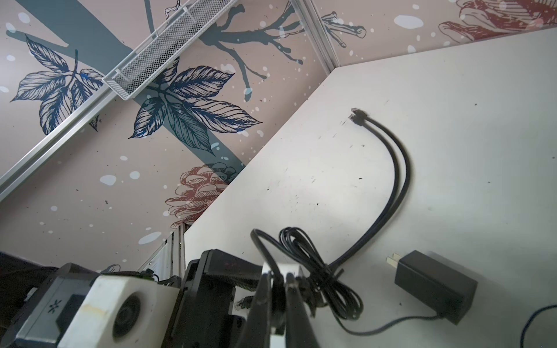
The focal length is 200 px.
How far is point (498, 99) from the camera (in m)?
0.26
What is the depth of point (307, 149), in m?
0.47
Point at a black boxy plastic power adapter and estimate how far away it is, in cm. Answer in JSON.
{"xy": [428, 279], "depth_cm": 17.1}
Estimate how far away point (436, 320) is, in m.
0.18
